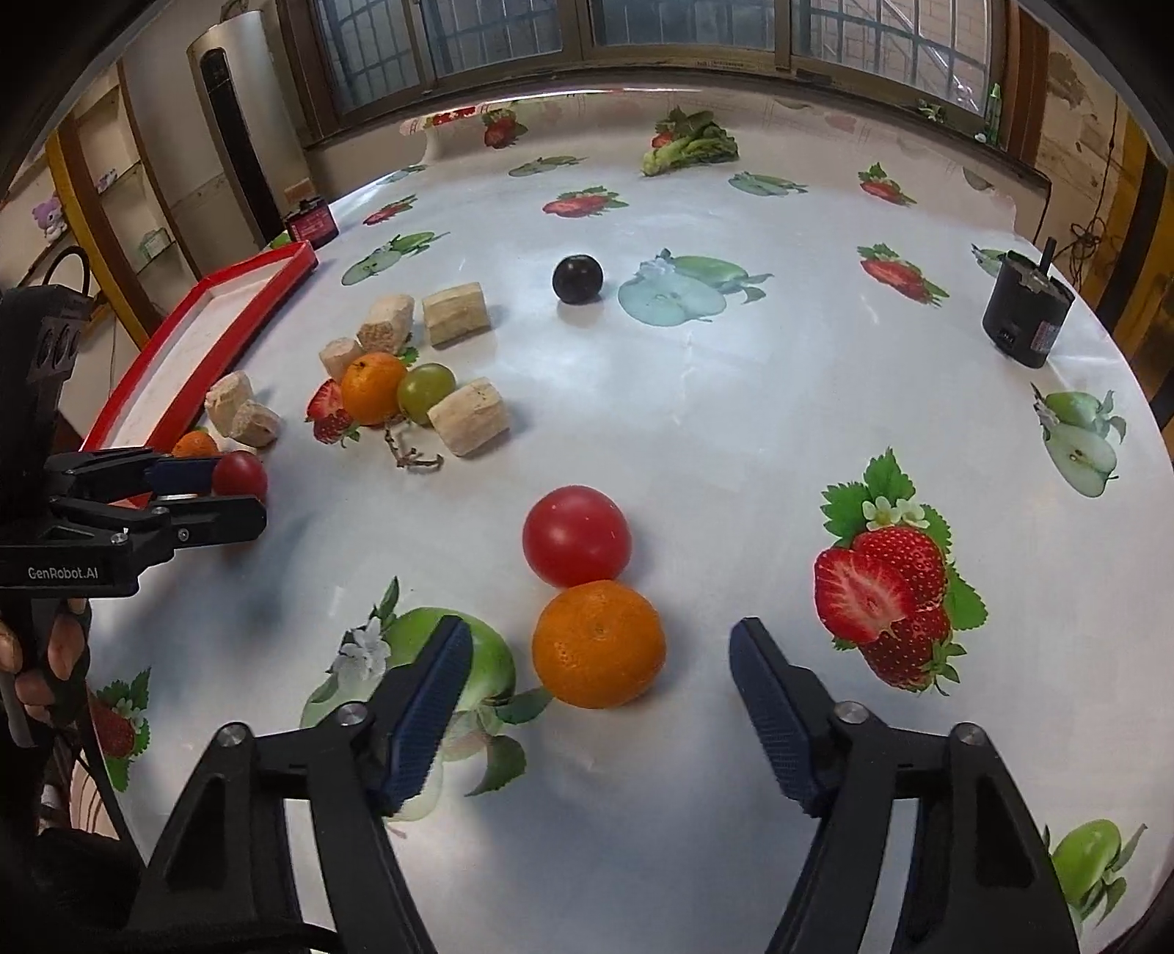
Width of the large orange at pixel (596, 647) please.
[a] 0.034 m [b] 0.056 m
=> a
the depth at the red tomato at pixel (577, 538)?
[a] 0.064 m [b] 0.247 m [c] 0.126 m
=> c
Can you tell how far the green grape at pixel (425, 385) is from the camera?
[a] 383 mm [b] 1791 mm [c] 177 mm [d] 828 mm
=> c
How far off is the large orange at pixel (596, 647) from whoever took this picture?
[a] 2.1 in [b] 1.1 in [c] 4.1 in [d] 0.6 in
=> c
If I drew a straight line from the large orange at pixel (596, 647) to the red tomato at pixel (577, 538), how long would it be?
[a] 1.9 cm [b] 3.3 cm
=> b
